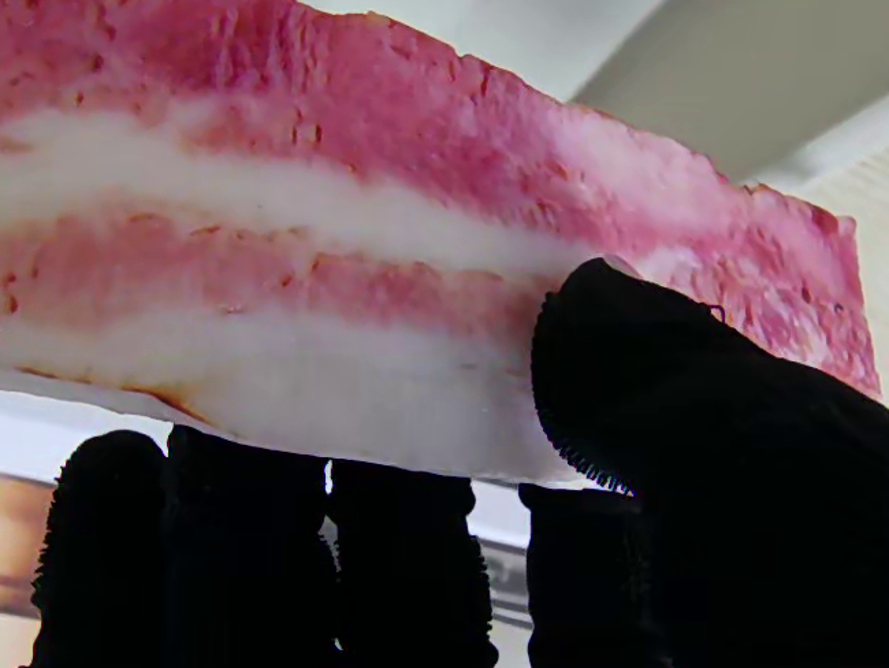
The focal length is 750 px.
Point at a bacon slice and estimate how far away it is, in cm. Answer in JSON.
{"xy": [164, 196], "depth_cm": 8.8}
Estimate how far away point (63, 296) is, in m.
0.08
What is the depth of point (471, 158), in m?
0.10
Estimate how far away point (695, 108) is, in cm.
16.8
